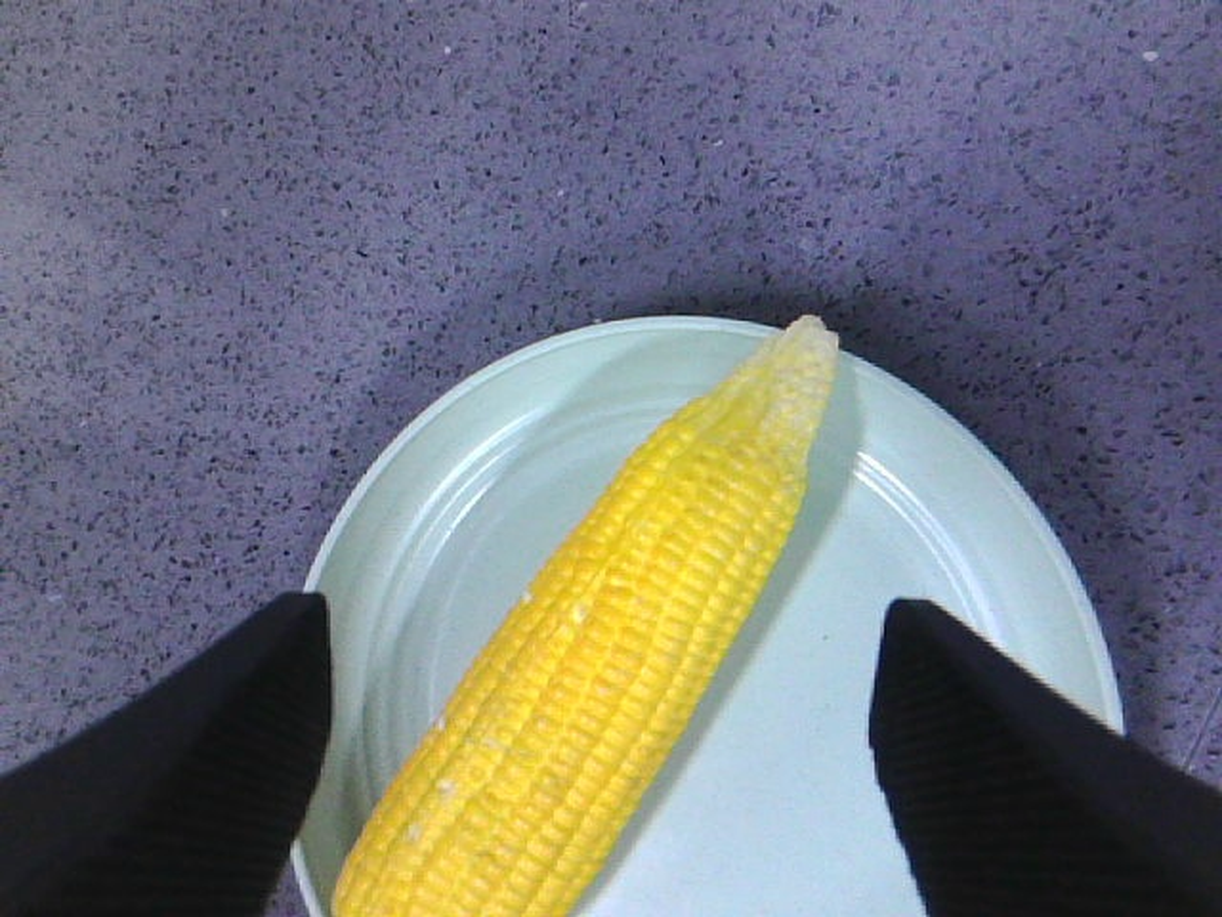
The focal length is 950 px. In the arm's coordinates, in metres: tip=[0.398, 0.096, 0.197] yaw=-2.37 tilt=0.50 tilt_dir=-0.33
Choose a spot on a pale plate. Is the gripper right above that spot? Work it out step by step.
Pale plate: at (760, 820)
Spot straight below the gripper: (696, 599)
Error right in the picture ≈ 0.012 m
Error up in the picture ≈ -0.054 m
Picture right, in the arm's axes = (cos(yaw), sin(yaw)) = (cos(-2.37), sin(-2.37)) = (-0.717, -0.697)
Picture up, in the arm's axes = (-sin(yaw), cos(yaw)) = (0.697, -0.717)
Move = error right · picture right + error up · picture up = 0.012 · (-0.717, -0.697) + (-0.054) · (0.697, -0.717) = (-0.046, 0.030) m
New position = tip + move = (0.398, 0.096) + (-0.046, 0.030) = (0.352, 0.126) m
Length of the move = √((-0.046)² + 0.030²) = 0.055 m
Lined up (within 0.02 m)? 0.055 ≥ 0.02, so no
